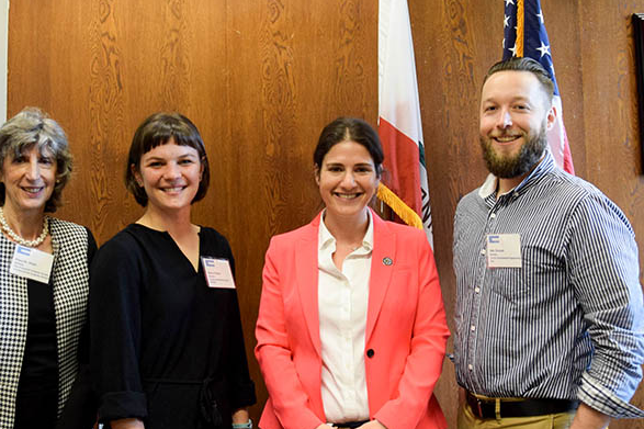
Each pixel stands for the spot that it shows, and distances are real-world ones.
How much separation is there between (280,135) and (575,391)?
1689 mm

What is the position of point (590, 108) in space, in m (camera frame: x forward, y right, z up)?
(2.68, 1.26, 0.50)

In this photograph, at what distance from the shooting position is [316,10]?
8.87 feet

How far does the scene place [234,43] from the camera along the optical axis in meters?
2.69

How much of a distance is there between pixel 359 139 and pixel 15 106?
1.88m

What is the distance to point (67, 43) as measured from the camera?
2.70 m

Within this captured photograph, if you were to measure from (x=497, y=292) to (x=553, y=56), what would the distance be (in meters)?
1.58

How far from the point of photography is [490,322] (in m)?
1.58

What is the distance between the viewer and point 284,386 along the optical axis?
1.57 meters

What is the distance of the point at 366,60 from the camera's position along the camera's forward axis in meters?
2.68

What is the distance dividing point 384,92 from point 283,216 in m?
0.73

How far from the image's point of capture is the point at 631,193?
264 cm

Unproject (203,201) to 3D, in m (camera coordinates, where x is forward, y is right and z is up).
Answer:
(2.65, -0.56, 0.06)

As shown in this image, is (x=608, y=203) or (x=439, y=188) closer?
(x=608, y=203)

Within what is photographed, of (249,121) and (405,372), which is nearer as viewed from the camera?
(405,372)

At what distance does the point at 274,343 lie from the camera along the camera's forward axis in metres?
1.67

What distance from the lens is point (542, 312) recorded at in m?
1.51

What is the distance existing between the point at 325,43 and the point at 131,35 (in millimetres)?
928

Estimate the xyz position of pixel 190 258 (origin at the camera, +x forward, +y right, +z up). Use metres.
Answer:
(1.70, -0.40, -0.13)

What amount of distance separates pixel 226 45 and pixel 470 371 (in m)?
1.88

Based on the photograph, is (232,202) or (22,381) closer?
(22,381)
